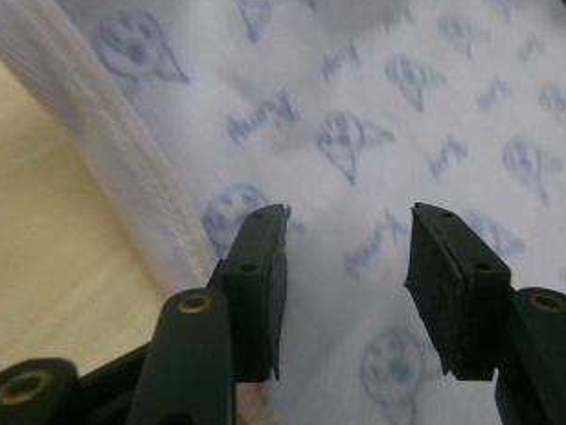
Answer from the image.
> Hey, which is nearer the camera, the spot at (456,199) or the spot at (105,265)?
spot at (105,265)
> Hey, which is nearer the camera, the spot at (54,229) or the spot at (546,232)?
spot at (54,229)
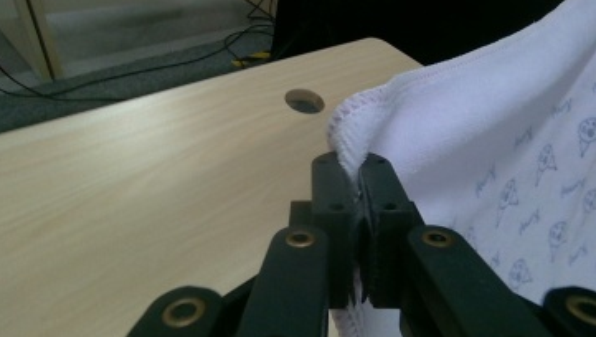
> Hey, which is nearer the camera, the spot at (101,205) or the spot at (108,326)?
spot at (108,326)
> Hey, which is nearer the camera, the spot at (162,75) or the spot at (426,314)?
spot at (426,314)
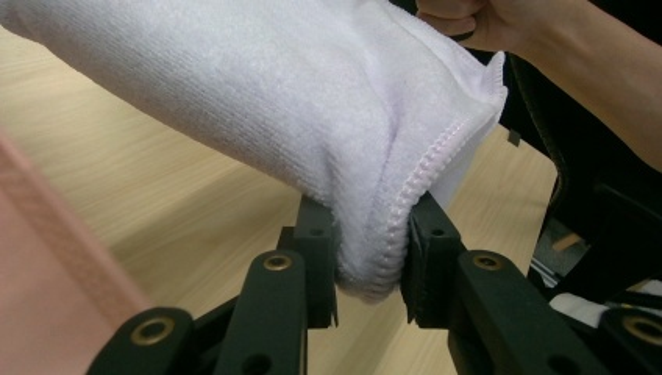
> Hey, which is nearer the camera, the spot at (450,30) or the spot at (305,91)?
spot at (305,91)
> Hey, which is nearer the camera, the spot at (298,275) or the spot at (250,182)?
spot at (298,275)
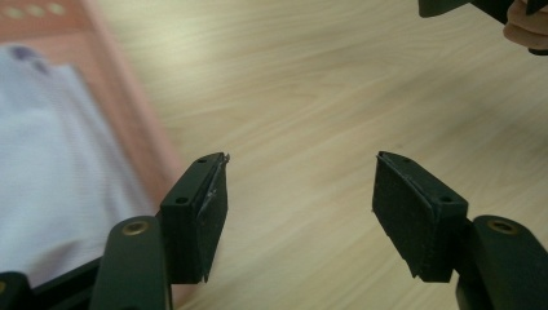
> Hey, which is nearer the camera, the spot at (300,67) or the spot at (305,279)?
spot at (305,279)
> Hey, which is nearer the camera, the spot at (184,292) or the spot at (198,248)?
spot at (198,248)
